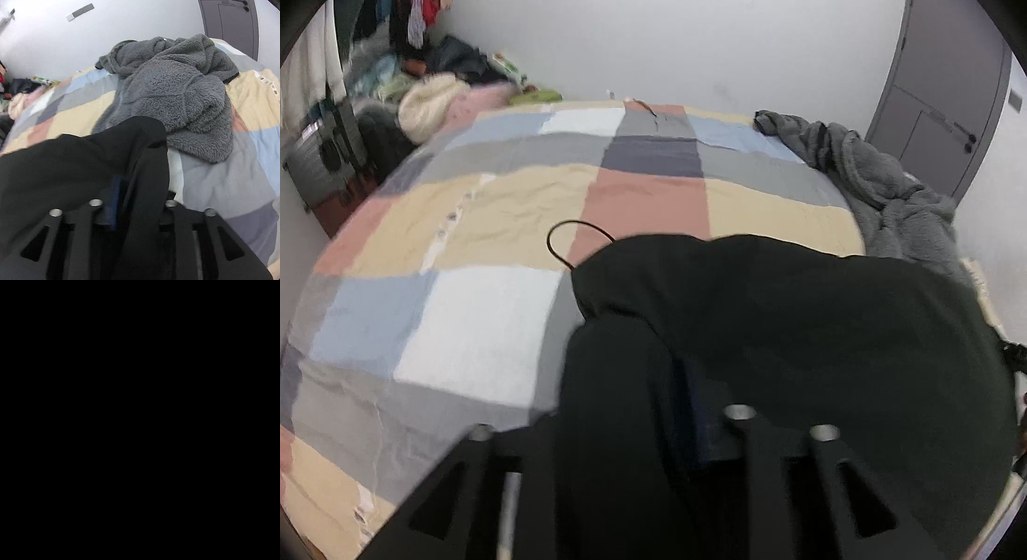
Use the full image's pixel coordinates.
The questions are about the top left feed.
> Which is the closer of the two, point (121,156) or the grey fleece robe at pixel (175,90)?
point (121,156)
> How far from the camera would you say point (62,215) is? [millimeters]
62mm
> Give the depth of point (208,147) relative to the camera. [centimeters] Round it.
20cm
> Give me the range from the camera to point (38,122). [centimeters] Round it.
53cm
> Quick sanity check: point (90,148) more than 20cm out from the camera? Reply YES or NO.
NO
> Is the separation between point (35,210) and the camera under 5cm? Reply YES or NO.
NO
